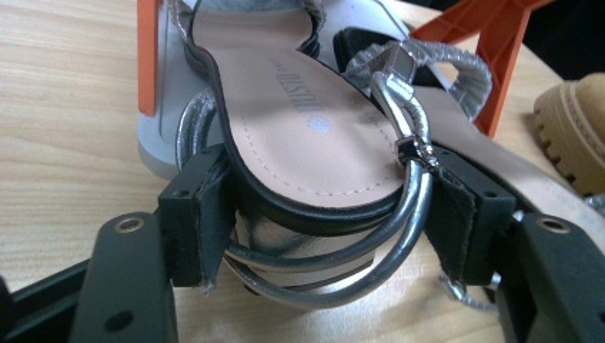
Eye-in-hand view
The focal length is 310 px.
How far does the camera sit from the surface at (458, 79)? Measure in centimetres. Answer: 23.6 cm
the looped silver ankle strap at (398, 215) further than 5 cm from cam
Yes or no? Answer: Yes
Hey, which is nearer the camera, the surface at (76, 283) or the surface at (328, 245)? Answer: The surface at (76, 283)
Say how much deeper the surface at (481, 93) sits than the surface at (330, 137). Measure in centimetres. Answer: 12.0 cm
